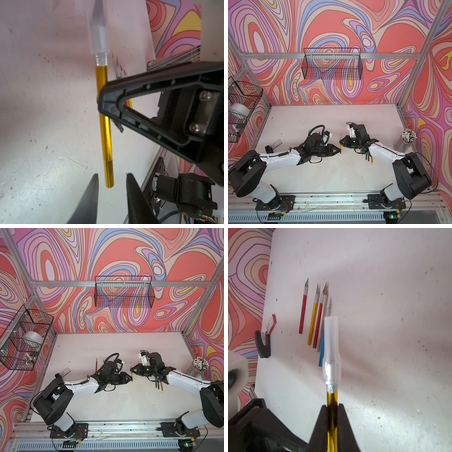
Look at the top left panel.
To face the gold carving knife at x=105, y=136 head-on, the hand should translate 0.6 cm to the left and 2.7 cm up.
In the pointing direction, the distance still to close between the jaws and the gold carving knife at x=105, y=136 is 1.7 cm.
